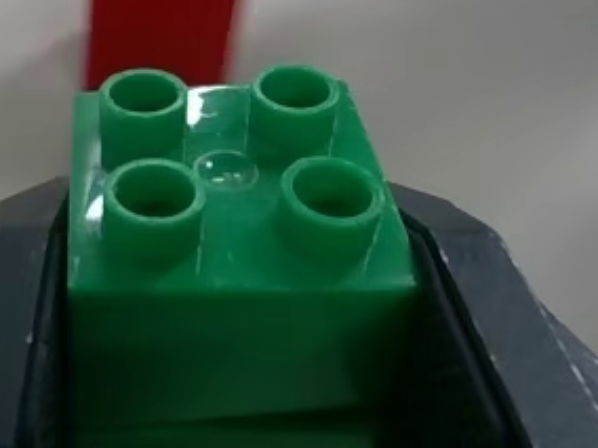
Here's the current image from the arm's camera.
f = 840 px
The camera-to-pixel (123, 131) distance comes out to 8.2 centimeters.
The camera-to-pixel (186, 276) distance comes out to 7.1 centimeters.
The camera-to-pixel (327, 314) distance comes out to 7.5 centimeters.
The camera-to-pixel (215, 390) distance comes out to 7.9 centimeters.
